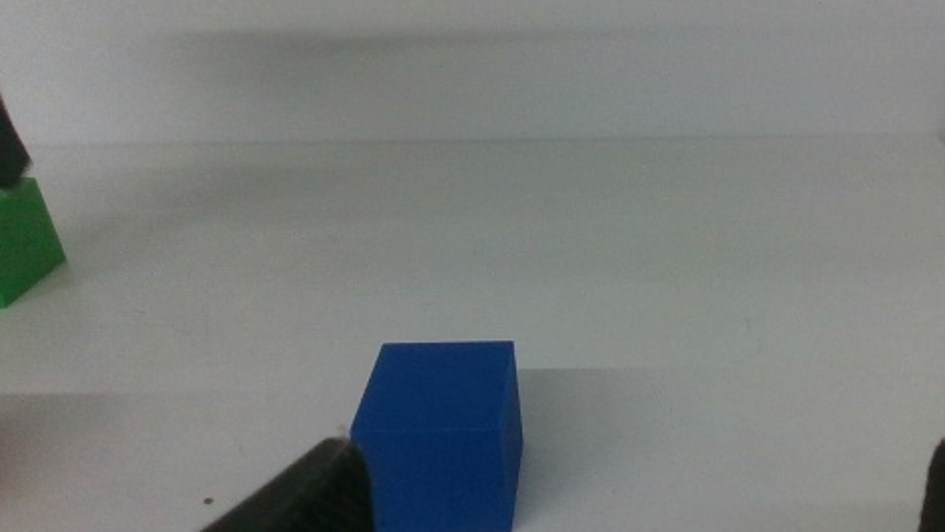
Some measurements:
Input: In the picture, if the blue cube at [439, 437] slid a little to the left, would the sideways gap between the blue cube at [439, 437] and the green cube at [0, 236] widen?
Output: no
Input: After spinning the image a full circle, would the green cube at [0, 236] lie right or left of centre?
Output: left
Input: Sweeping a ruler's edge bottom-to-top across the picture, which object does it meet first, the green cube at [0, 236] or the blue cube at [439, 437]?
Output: the blue cube
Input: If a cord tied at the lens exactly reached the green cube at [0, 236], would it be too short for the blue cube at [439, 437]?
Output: no
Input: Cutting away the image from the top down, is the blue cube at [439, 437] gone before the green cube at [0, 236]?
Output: no
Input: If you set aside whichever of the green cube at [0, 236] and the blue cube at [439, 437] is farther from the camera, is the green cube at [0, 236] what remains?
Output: no
